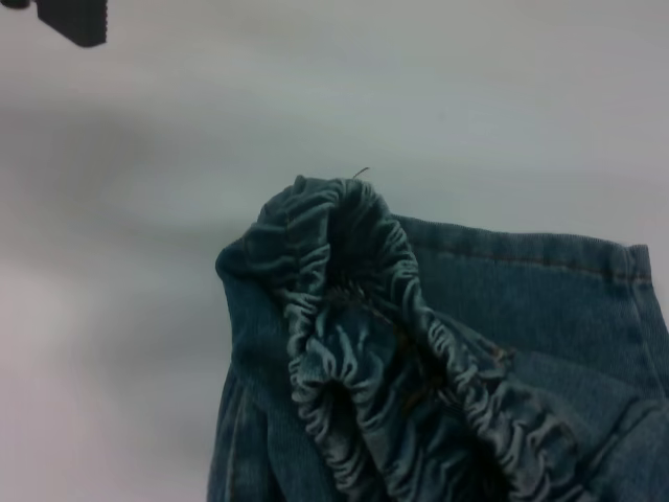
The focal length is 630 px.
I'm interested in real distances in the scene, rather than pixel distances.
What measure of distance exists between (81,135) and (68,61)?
55 millimetres

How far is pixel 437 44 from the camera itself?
0.39 meters

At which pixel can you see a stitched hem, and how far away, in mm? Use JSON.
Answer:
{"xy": [523, 256], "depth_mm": 289}

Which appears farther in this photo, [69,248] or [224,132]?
[224,132]

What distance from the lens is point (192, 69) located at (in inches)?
13.65

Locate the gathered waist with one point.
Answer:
[355, 346]

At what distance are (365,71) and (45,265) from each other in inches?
7.96

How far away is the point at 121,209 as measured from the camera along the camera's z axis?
288 mm

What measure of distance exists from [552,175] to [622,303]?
0.292 ft

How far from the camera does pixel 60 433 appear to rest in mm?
230

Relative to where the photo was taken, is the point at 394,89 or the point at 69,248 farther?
the point at 394,89

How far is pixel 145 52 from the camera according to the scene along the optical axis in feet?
1.14

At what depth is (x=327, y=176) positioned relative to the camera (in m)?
0.32

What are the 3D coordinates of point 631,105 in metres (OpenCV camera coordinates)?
(0.175, -0.089, 0.385)

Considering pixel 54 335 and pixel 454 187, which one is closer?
pixel 54 335

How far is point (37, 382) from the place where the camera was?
0.24m

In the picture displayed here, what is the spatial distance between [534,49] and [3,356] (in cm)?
34.1

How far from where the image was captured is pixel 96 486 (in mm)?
222

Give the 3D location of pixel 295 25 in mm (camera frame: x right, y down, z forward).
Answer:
(-28, -136, 382)
